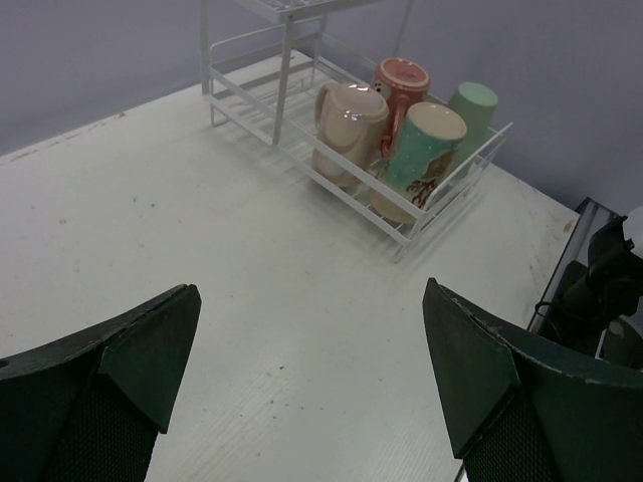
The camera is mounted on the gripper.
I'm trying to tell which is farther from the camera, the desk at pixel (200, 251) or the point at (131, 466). The desk at pixel (200, 251)
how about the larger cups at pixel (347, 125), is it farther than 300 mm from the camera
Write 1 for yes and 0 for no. 1
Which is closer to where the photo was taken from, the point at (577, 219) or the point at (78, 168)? The point at (78, 168)
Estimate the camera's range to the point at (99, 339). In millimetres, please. 91 mm
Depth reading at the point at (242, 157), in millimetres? 634 mm
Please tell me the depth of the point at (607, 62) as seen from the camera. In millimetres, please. 618 mm
